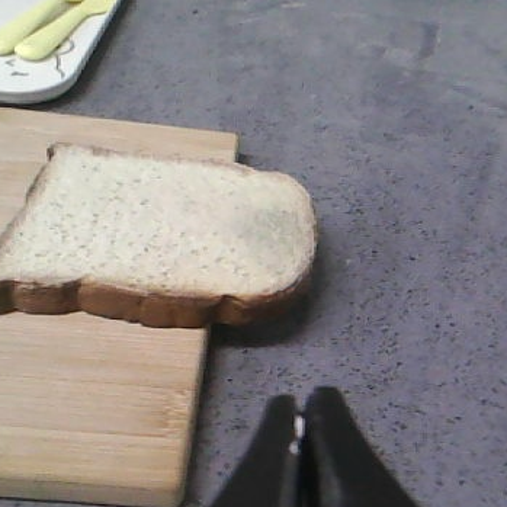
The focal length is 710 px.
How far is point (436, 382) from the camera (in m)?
0.317
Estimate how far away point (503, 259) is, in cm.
39.0
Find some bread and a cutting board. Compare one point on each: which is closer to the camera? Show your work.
Bread: at (143, 238), depth ≈ 32.2 cm
Cutting board: at (71, 406), depth ≈ 26.8 cm
Comparison: 26.8 < 32.2
Closer: cutting board
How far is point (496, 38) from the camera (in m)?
0.636
